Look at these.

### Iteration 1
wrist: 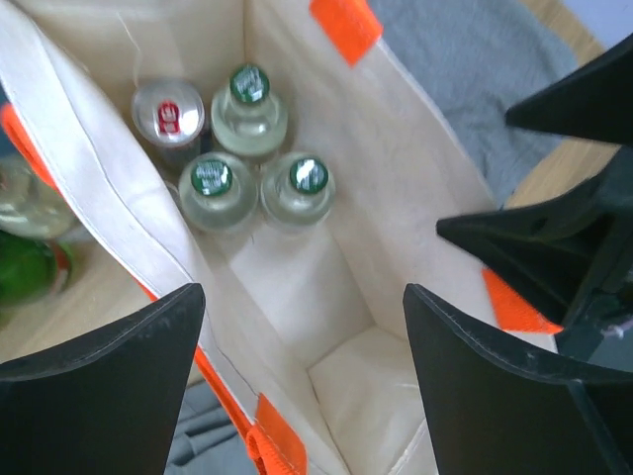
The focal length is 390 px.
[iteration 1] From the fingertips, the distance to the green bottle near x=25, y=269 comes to twenty-eight centimetres.

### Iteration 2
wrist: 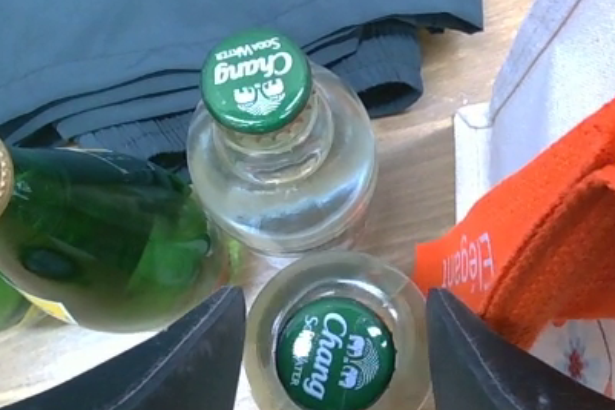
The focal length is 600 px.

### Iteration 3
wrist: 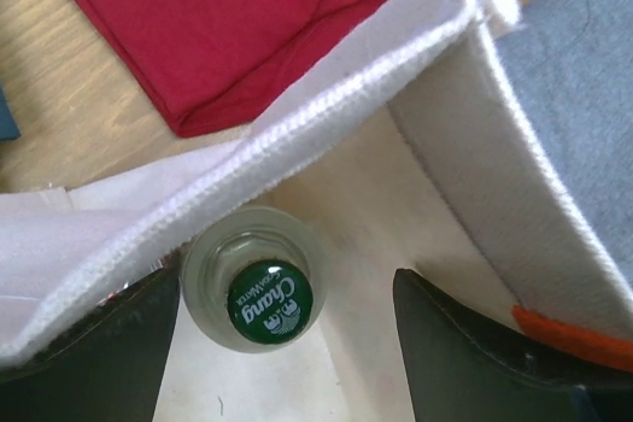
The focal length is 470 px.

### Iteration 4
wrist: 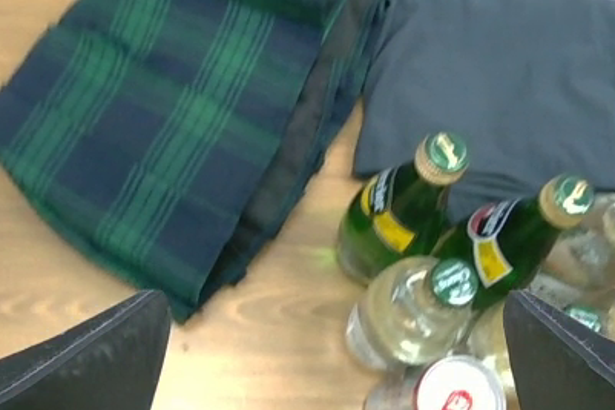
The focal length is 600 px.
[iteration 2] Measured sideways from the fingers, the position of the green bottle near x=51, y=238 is eight centimetres left.
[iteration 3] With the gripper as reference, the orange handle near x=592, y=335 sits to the right.
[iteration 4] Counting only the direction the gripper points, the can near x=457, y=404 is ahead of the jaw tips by six centimetres.
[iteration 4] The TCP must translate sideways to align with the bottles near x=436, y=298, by five centimetres right.
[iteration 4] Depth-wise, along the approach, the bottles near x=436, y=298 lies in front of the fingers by nine centimetres.
